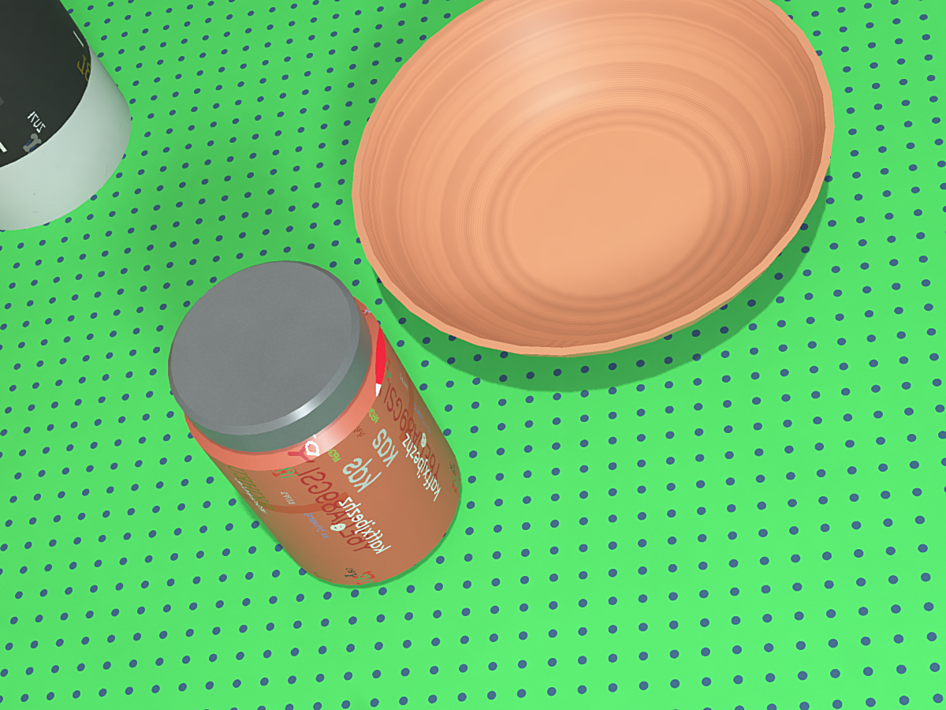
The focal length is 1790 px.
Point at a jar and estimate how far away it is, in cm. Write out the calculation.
Position in the image: (314, 421)
Opposite edges: (233, 487), (399, 359)
Span in the image = √((399 - 233)² + (487 - 359)²) = 210 px
Real span ≈ 6.7 cm
Depth = focal length · real span / span in the image = 1790 · 6.7 / 210 = 57.1 cm
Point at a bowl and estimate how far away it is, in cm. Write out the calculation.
Position in the image: (591, 168)
Opposite edges: (353, 178), (823, 178)
Span in the image = 823 - 353 = 470 px
Real span ≈ 17.6 cm
Depth = focal length · real span / span in the image = 1790 · 17.6 / 470 = 67.0 cm
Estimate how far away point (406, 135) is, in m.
0.70
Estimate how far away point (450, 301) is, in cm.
66.1
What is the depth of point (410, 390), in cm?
59.2
